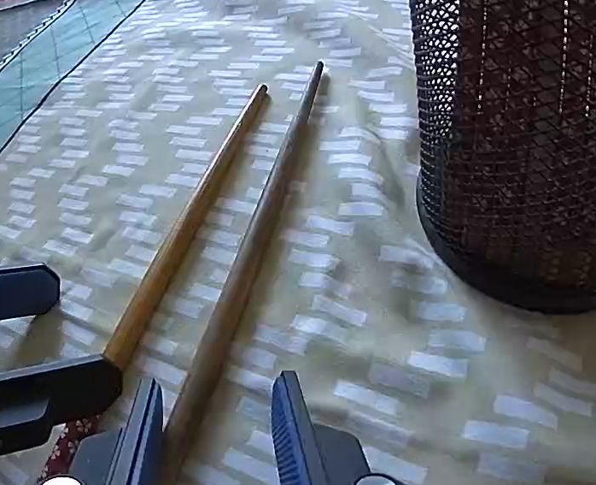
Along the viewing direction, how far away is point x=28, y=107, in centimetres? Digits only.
26.1

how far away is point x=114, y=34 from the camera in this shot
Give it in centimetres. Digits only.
29.6

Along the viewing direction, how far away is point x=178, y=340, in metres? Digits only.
0.146

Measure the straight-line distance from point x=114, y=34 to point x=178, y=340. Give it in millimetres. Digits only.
233

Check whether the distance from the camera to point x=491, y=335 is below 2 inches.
No

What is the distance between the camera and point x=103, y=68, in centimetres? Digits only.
26.8

